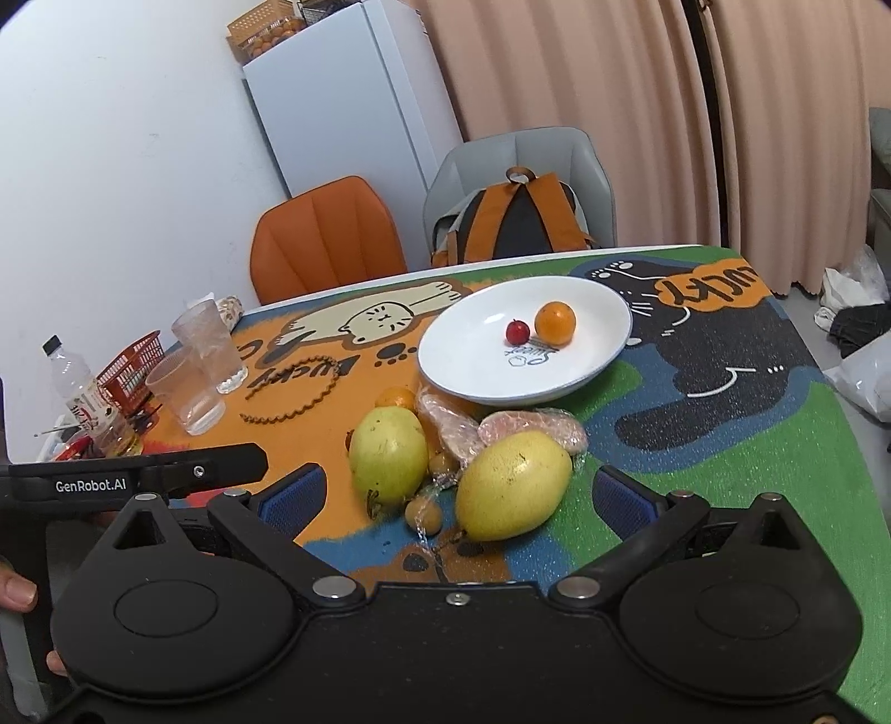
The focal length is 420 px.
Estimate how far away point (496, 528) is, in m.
0.23
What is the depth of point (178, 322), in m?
0.49
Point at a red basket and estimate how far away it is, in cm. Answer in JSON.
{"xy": [125, 375], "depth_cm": 59.4}
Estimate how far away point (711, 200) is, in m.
1.31
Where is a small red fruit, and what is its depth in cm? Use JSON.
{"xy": [518, 333], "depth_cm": 41.9}
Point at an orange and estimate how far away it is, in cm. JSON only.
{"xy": [555, 320], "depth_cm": 38.8}
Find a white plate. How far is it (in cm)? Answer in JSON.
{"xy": [465, 355], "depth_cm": 42.5}
